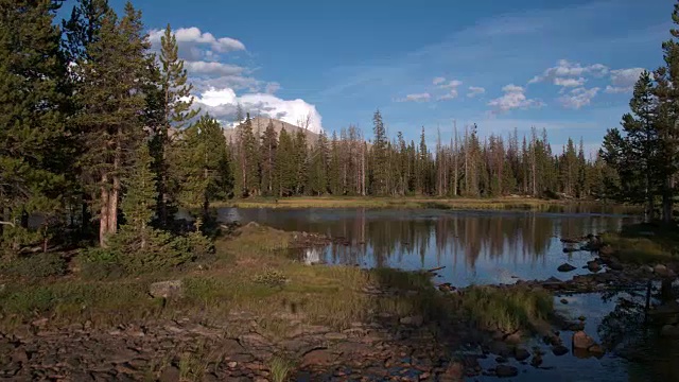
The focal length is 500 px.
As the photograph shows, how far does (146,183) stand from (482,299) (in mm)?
14581

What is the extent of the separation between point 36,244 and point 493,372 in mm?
23697

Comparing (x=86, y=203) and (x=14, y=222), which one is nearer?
(x=14, y=222)

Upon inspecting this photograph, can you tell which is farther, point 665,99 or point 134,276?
point 665,99

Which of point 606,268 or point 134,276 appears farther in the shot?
point 606,268

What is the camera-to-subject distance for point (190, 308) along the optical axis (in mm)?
16875

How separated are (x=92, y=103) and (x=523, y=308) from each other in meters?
20.6

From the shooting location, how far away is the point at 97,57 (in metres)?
23.8

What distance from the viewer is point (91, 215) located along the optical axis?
28.9 metres

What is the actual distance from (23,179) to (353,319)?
515 inches

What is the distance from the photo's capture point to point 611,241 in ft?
118

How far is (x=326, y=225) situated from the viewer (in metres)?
54.0

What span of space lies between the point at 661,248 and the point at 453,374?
2611 cm

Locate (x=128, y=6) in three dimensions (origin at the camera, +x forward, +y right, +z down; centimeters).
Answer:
(2534, -1075, -940)

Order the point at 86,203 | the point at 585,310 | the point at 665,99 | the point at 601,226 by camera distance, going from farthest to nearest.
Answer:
the point at 601,226, the point at 665,99, the point at 86,203, the point at 585,310

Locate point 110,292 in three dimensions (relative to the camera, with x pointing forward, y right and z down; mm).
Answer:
(17844, -8220, 3643)

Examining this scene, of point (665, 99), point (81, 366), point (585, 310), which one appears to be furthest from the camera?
point (665, 99)

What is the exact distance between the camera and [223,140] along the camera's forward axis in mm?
54500

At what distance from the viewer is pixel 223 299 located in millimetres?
18141

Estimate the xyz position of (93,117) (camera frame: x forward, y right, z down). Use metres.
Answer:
(23.11, -11.44, -3.43)

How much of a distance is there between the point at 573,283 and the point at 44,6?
26.8 m

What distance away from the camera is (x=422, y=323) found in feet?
52.4

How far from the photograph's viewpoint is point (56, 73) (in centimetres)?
2273
